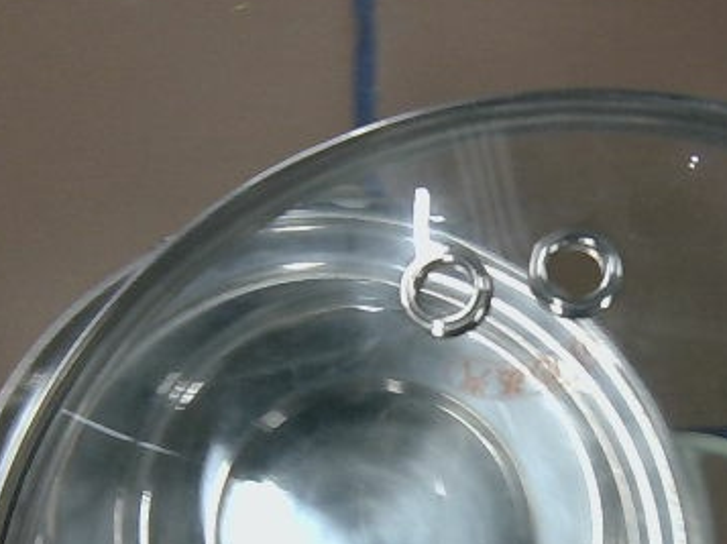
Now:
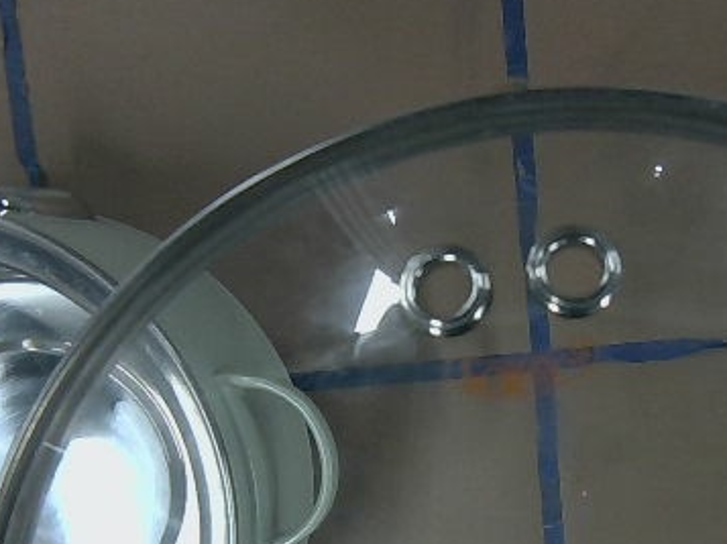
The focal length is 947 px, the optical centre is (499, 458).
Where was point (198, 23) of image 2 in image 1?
[578, 38]
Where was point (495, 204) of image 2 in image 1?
out of view
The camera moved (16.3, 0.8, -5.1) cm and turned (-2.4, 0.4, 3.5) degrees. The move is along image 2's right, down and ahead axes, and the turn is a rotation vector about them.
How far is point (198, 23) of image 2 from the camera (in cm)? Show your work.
Match in image 1: (578, 38)
Lens distortion: small
With the camera's turn undone = (578, 38) rotated by (2.4, -0.4, -3.5) degrees = (545, -14)
Parallax in x = 545 - 198 = 347 px
Pixels from centre = 545 - 499 = 46 px
Depth = (focal length · move right - pixels from centre · move ahead) / parallax = (947 · 16.3 - 46 · (-5.1)) / 347 = (15436.1 - (-234.6)) / 347 = 15670.7 / 347 = 45.2 cm
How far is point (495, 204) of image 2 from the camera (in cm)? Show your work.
Match in image 1: out of view, so can't triangulate
Estimated depth ≈ 44.8 cm
